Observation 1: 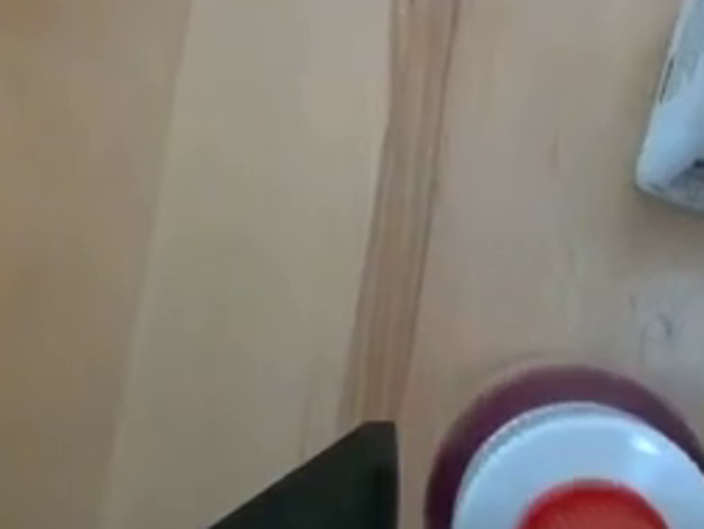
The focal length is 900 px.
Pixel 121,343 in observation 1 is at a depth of 190 mm.
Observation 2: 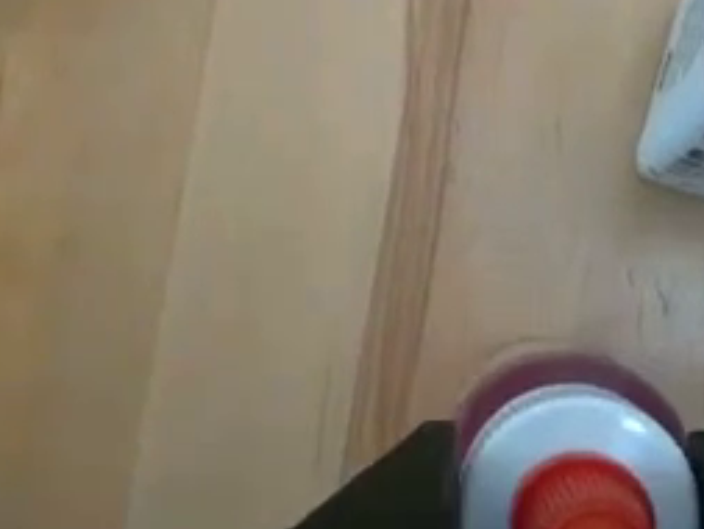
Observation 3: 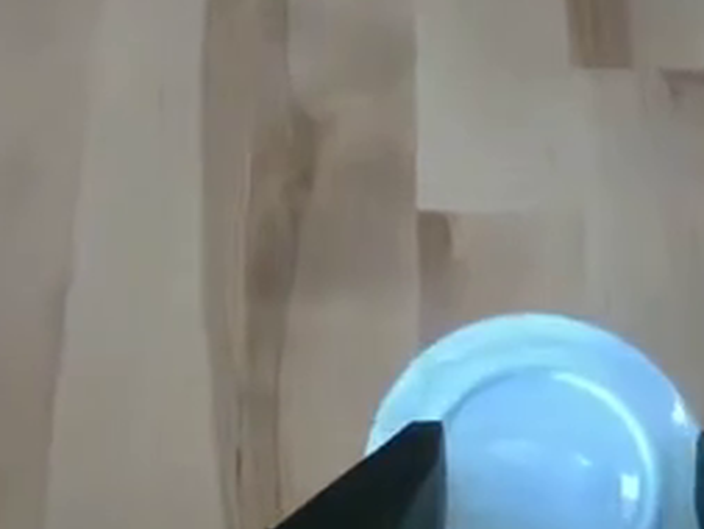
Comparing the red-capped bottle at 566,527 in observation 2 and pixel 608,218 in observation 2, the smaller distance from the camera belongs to the red-capped bottle at 566,527 in observation 2.
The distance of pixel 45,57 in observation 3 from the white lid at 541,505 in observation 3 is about 205 mm.
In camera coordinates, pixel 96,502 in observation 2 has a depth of 203 mm.
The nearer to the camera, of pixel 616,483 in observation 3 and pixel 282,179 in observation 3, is pixel 616,483 in observation 3.
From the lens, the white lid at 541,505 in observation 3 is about 112 mm away.
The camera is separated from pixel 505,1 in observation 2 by 195 mm.
